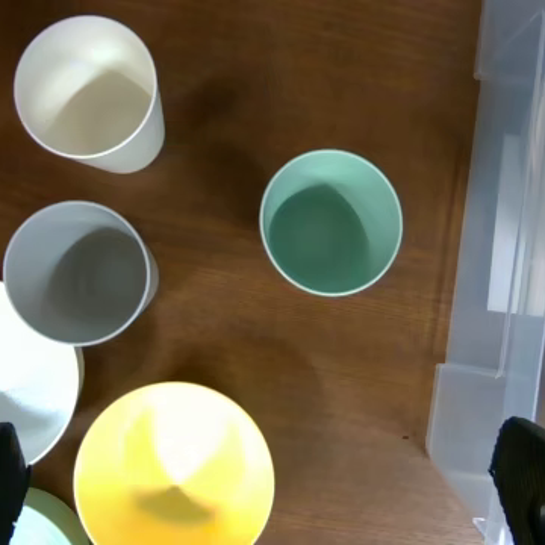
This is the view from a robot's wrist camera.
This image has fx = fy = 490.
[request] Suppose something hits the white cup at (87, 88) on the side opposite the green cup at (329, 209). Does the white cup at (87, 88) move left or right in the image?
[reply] right
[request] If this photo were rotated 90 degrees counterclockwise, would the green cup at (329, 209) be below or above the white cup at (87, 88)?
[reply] above
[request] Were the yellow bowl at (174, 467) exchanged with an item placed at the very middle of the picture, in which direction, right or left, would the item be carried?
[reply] left
